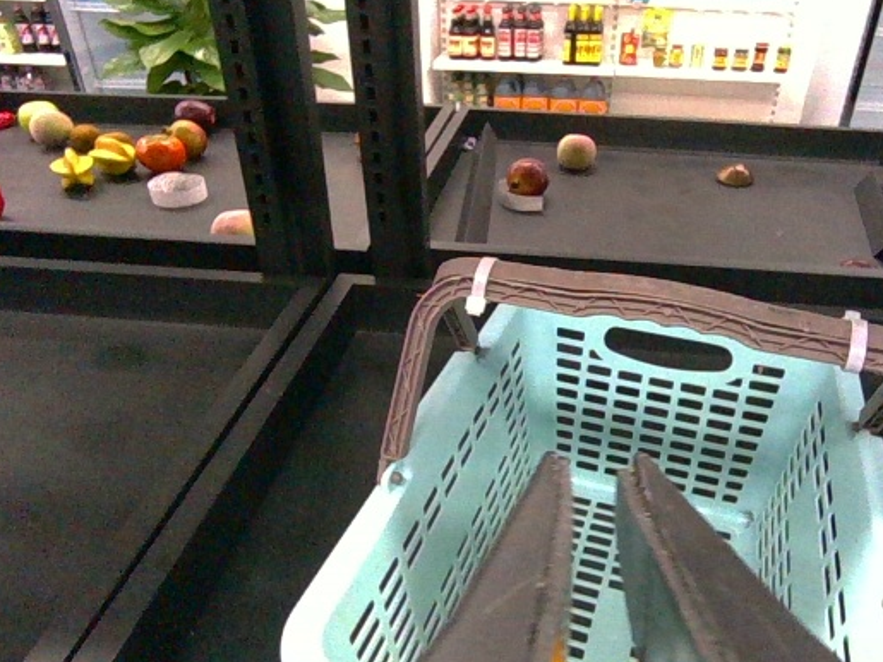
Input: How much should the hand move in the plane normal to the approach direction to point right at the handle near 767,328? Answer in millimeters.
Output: right 112 millimeters / down 103 millimeters
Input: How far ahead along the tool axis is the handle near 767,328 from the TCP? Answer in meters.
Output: roughly 0.223 meters
